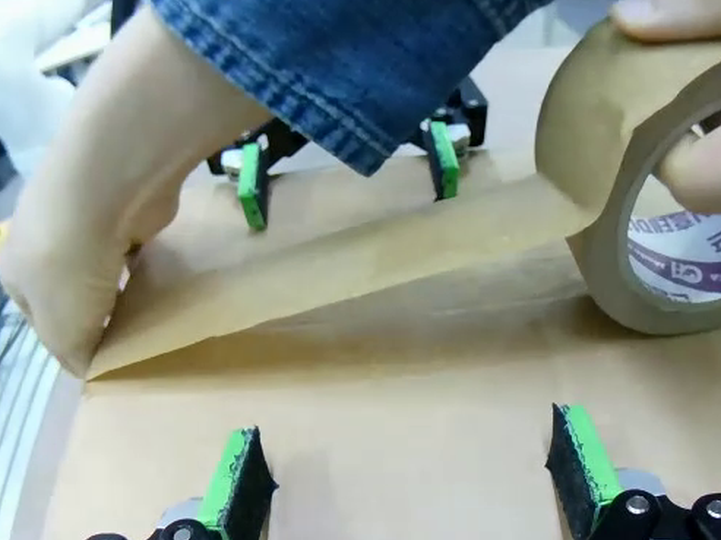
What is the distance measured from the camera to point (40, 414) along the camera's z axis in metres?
0.49

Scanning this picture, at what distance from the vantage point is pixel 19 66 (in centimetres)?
45.6

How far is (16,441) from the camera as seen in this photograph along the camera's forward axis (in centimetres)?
47.2

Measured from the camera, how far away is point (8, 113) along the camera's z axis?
47.4 cm

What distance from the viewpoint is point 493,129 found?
0.51 m

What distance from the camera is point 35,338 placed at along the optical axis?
0.58m

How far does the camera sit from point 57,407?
1.060 feet

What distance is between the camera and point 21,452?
460 millimetres
